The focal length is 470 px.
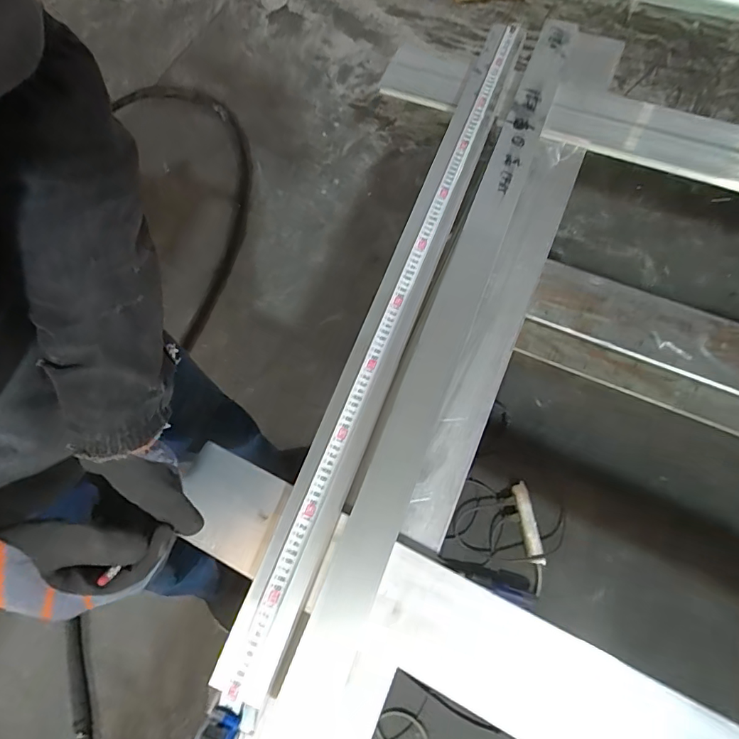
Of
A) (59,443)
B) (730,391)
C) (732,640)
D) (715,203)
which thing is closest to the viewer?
(59,443)

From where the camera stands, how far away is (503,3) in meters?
1.652

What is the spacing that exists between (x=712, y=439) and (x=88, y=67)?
4.450ft

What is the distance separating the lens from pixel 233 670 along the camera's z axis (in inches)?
19.80

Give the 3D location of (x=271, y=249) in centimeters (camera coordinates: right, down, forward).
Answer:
(-31.9, -39.0, 152.1)

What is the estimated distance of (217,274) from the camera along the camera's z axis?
1.496 meters

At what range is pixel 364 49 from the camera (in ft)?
5.476

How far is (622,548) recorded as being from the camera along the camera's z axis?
3.736 feet

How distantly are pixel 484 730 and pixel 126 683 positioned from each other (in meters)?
0.815

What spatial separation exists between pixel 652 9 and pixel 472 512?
1703 mm

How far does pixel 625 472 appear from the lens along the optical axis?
1195 mm

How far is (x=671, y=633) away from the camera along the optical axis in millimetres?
1112

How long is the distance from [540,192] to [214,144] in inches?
53.52

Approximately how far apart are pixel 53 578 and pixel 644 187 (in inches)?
63.87

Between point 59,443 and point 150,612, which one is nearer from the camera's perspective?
point 59,443

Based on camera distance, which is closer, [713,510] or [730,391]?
[730,391]

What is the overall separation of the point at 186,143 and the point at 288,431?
3.821ft

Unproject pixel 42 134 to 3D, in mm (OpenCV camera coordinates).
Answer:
(-214, -154, 308)

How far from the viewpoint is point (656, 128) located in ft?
2.497

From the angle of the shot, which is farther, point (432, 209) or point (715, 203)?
point (715, 203)

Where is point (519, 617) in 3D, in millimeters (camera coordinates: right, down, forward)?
(173, 285, 539)

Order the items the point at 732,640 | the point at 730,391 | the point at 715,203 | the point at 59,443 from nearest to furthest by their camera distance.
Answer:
1. the point at 59,443
2. the point at 730,391
3. the point at 732,640
4. the point at 715,203

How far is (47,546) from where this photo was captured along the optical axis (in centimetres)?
36.3
